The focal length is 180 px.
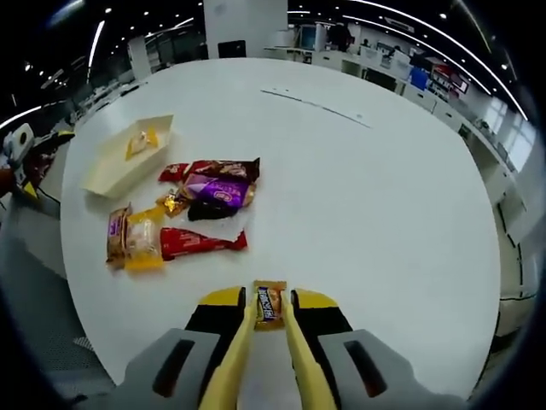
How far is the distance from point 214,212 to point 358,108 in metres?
0.43

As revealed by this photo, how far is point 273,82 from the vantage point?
1.523 ft

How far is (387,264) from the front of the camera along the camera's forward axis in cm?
14.9

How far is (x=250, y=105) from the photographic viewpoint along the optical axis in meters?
0.35

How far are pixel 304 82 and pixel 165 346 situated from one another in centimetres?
65.6

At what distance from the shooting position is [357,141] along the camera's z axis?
0.27m

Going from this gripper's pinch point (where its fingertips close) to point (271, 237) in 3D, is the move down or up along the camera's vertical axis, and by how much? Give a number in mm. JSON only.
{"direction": "up", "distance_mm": 29}

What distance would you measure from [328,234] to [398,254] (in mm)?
86

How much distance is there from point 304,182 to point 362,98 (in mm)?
446

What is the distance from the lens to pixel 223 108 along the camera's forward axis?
34.2 cm

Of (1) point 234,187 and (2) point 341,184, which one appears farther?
(2) point 341,184

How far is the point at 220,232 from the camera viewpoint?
0.512ft

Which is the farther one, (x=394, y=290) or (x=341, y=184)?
(x=341, y=184)

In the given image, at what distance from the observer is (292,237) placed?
0.17 m

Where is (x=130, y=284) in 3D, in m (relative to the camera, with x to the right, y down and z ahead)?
(-0.144, 0.078, 0.135)

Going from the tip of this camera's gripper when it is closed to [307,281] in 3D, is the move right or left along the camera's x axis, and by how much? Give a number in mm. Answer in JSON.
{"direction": "right", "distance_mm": 22}

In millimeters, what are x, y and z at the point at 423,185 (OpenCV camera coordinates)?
(254, -39, 215)

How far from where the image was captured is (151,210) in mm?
171

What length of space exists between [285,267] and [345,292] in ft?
0.19

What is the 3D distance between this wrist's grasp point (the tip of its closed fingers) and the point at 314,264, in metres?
0.04

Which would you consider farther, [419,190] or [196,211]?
[419,190]

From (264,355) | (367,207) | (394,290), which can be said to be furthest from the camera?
(367,207)

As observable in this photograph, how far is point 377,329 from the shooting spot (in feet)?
0.37

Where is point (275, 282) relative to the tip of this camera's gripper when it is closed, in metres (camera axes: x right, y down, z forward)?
(-0.007, 0.003, 0.010)

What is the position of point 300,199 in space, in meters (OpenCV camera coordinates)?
(0.034, -0.011, 0.196)

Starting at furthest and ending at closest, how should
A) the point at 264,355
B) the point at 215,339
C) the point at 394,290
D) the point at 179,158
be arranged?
the point at 179,158 → the point at 394,290 → the point at 264,355 → the point at 215,339

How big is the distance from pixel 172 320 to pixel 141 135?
30.1cm
